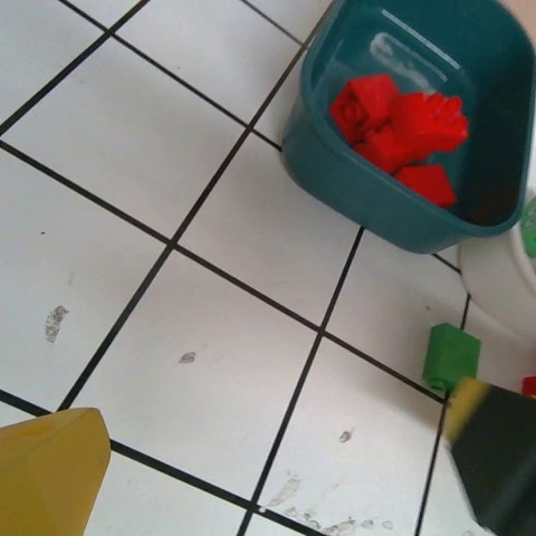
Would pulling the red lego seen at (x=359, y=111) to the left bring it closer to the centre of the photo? yes
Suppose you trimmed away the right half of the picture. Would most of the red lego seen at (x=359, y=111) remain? no
